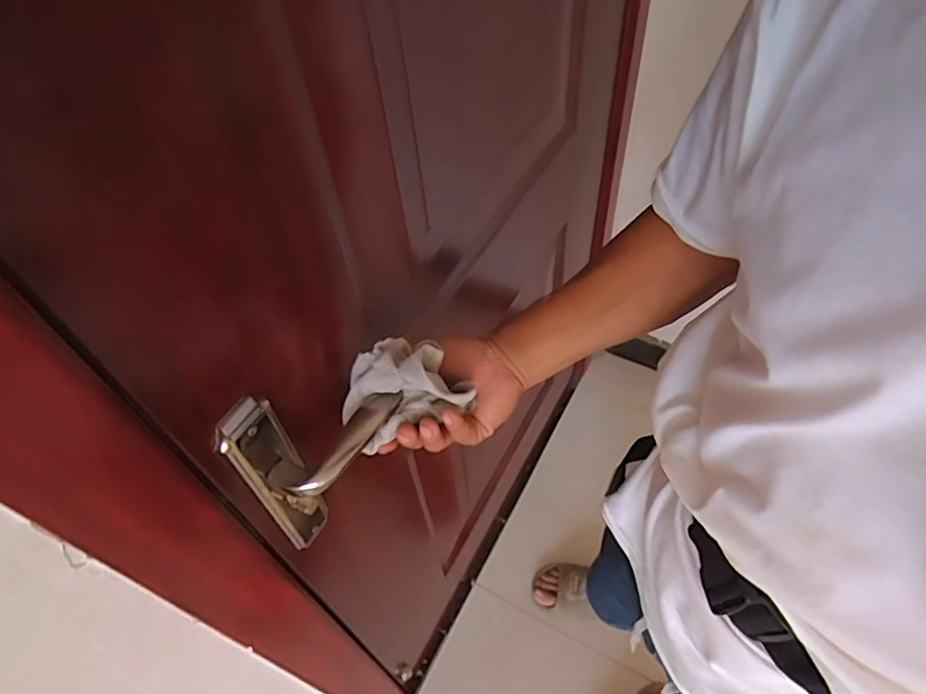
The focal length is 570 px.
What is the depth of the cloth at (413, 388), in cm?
48.8
